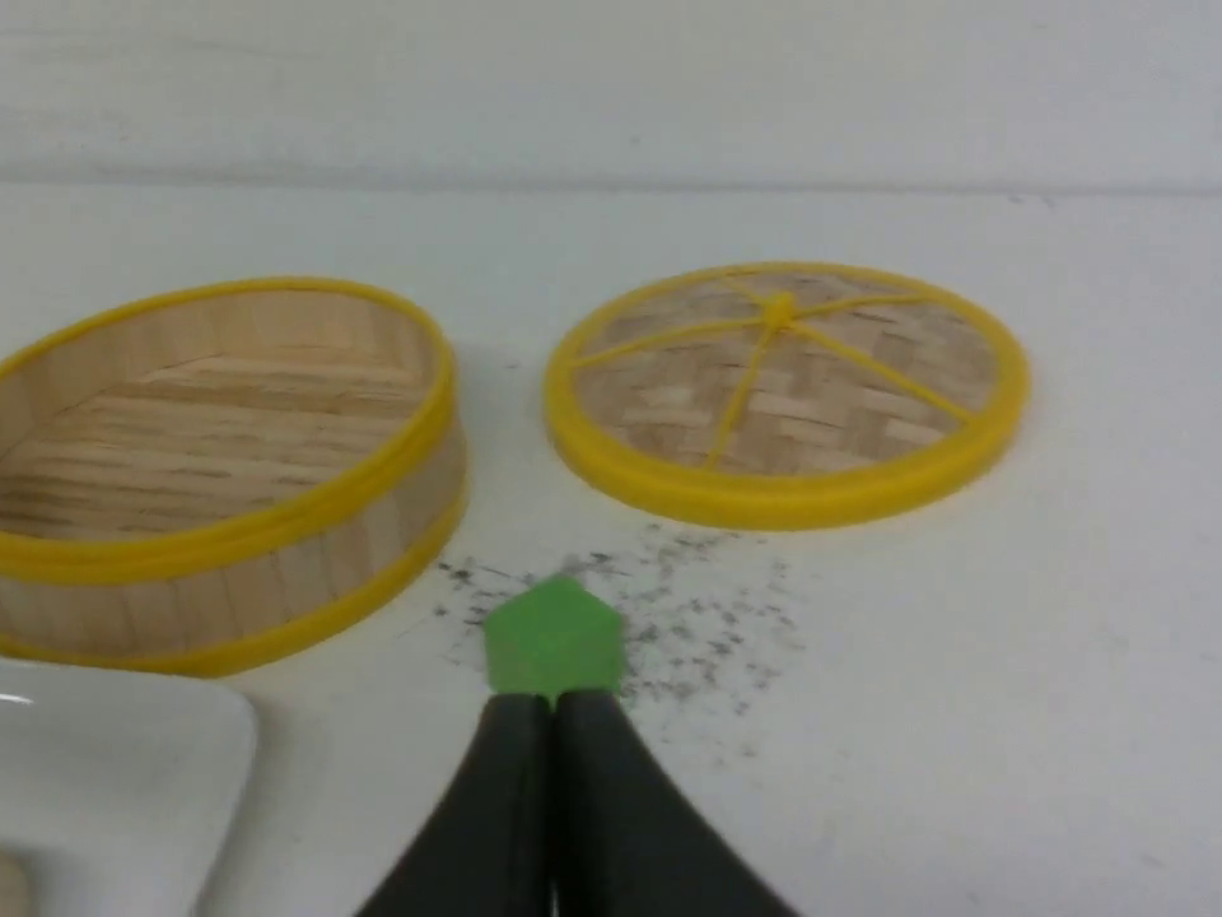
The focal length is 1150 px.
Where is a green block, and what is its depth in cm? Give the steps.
Pixel: (554, 634)
Opposite edges: (485, 646), (622, 633)
Span in pixels = sqrt((622 - 485)**2 + (646 - 633)**2) = 138 px
Real span ~ 4.7 cm
Depth = focal length * real span / span in pixels = 1150 * 4.7 / 138 = 39.2 cm
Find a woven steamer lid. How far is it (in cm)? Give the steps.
Pixel: (786, 396)
Opposite edges: (546, 395), (1025, 395)
Span in pixels = 1025 - 546 = 479 px
Real span ~ 20.8 cm
Depth = focal length * real span / span in pixels = 1150 * 20.8 / 479 = 49.9 cm
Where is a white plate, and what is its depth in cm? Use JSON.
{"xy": [78, 766], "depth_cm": 39.5}
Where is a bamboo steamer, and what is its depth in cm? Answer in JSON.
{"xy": [191, 479], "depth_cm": 49.8}
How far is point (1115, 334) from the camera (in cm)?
56.0
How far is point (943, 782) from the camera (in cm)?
35.4
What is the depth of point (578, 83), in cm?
75.9
